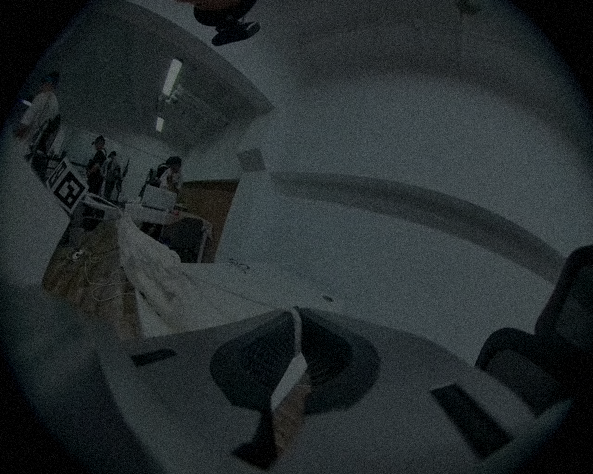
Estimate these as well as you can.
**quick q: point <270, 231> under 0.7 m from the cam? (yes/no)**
no

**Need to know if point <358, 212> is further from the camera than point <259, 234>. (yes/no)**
no

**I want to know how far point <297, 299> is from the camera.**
0.6 m

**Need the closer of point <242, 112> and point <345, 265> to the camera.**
point <345, 265>

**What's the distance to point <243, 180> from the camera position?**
1.4 m

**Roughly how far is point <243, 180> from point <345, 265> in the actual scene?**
1.3 m

